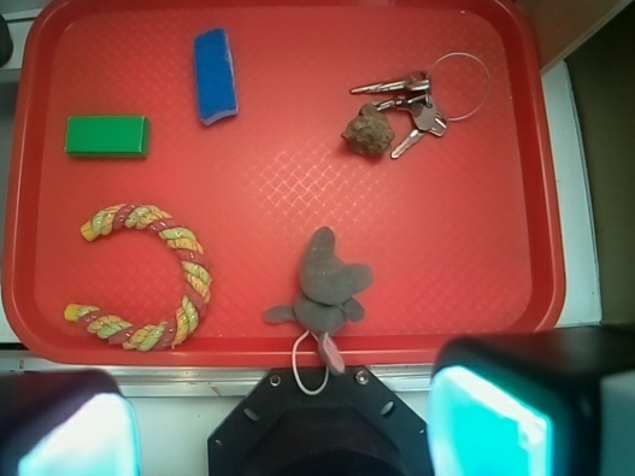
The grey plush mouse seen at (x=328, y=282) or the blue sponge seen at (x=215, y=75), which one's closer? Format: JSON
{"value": "grey plush mouse"}
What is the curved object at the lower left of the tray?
A twisted, multicoloured rope-like piece
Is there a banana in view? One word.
No
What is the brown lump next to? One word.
Keys
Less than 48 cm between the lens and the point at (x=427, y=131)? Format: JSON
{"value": true}
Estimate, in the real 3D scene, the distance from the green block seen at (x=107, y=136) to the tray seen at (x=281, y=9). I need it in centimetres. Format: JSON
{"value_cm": 17}
